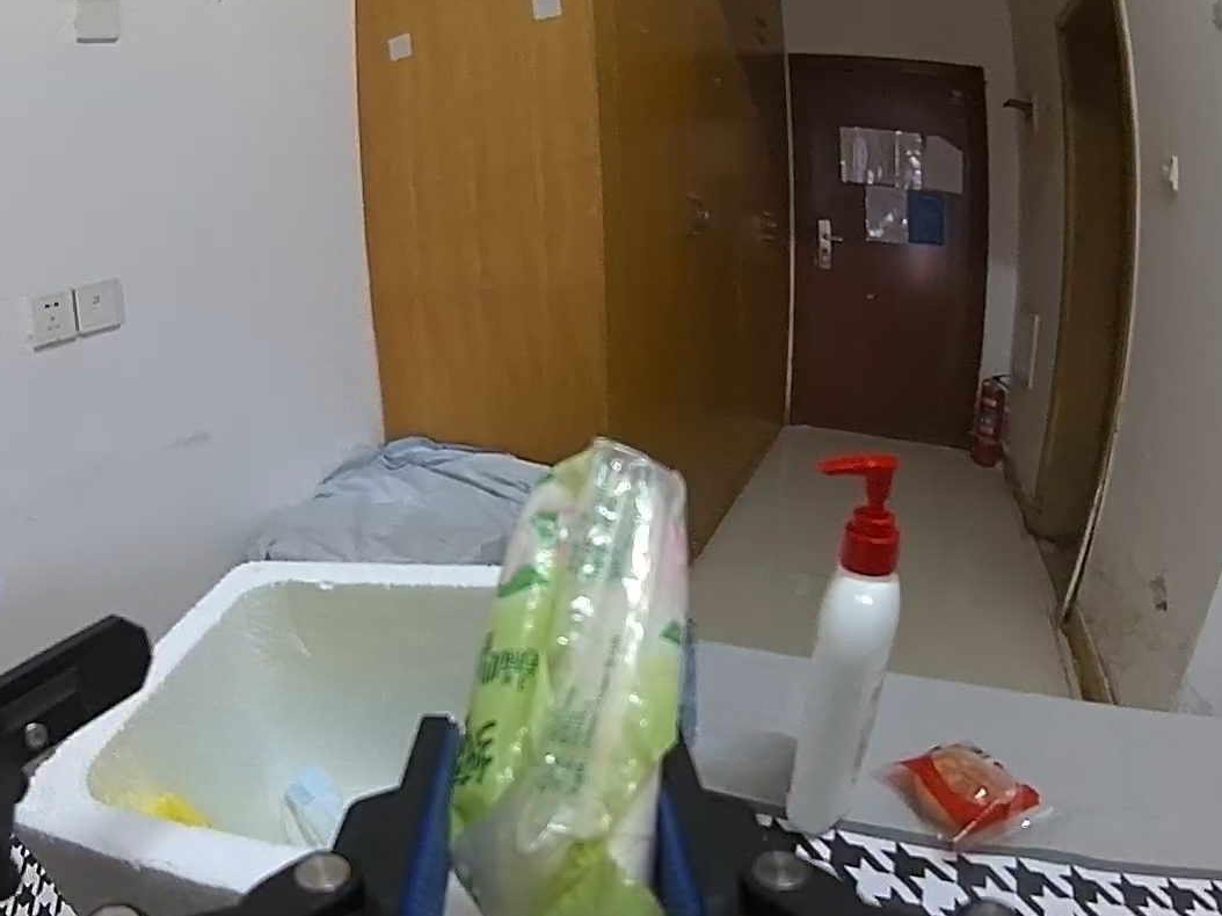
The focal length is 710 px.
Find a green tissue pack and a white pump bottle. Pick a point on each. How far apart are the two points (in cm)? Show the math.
Green tissue pack: at (582, 691), depth ~ 9.8 cm
White pump bottle: at (842, 680), depth ~ 30.3 cm
Offset in the image plane ~ 13.5 cm
Depth offset = 30.3 - 9.8 = 20.5 cm
Total distance = sqrt(offset in the image plane**2 + depth offset**2) = sqrt(13.5**2 + 20.5**2) = 24.5 cm
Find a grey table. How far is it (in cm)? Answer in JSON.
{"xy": [1117, 750], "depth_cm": 35.4}
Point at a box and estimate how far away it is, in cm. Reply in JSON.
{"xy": [270, 646], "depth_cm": 29.2}
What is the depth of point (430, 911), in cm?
7.9
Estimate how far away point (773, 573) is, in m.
2.21
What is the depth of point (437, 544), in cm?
128.9
